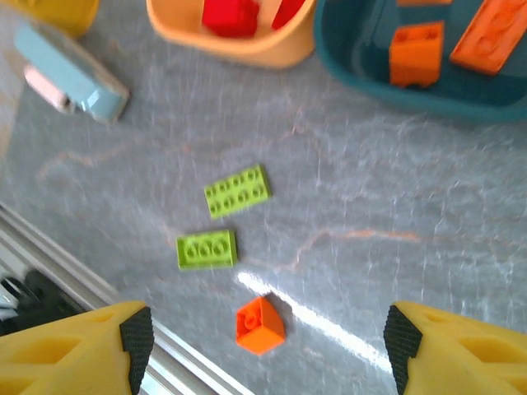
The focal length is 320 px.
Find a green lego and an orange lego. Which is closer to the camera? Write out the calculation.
Green lego: pixel (244, 189), depth ≈ 29.5 cm
Orange lego: pixel (260, 332), depth ≈ 26.3 cm
Comparison: 26.3 < 29.5
Answer: orange lego
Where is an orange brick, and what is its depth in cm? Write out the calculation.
Pixel: (416, 47)
Edges: (416, 25), (416, 85)
Apparent size = 85 − 25 = 60 px
Real size ≈ 4.2 cm
Depth = focal length × real size / apparent size = 320 × 4.2 / 60 = 22.4 cm
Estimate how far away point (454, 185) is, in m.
0.231
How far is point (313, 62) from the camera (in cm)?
28.1
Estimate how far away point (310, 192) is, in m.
0.278
